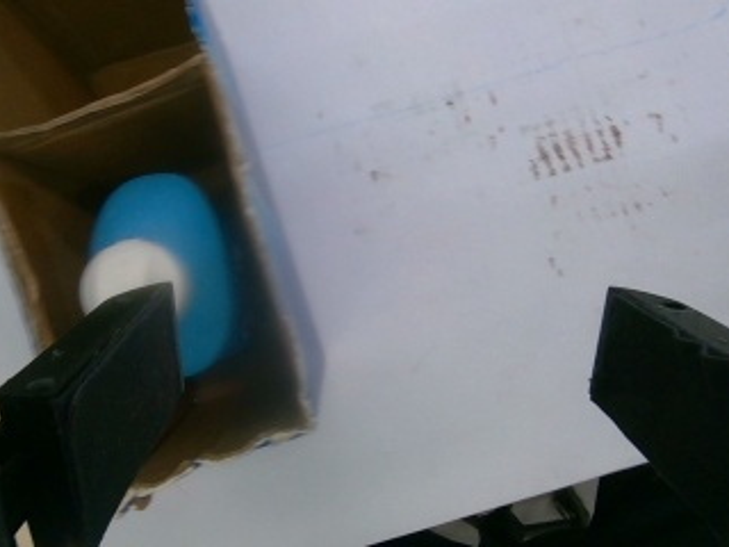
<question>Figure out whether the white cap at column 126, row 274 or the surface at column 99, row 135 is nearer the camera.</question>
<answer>the white cap at column 126, row 274</answer>
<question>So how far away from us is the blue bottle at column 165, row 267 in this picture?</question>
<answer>16.3 centimetres</answer>
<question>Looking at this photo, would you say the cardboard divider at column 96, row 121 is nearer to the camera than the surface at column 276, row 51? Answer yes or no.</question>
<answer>yes</answer>
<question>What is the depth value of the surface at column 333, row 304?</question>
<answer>35.6 centimetres</answer>
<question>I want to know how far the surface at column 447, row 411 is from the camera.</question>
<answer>36.3 centimetres</answer>
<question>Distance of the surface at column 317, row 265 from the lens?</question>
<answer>35.5 centimetres</answer>
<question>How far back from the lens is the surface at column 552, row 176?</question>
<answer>36.8 centimetres</answer>
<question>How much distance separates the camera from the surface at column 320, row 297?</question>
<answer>35.5 centimetres</answer>
